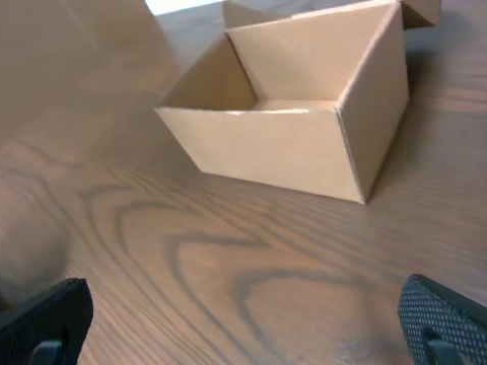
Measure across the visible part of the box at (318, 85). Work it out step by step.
Actual size ≈ 21.2 cm
Opposite edges: (197, 62), (406, 102)
Size in the image = √((406 - 197)² + (102 - 62)²) = 213 px
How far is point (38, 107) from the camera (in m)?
0.832
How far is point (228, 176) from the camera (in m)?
0.360
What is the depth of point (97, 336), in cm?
29.7
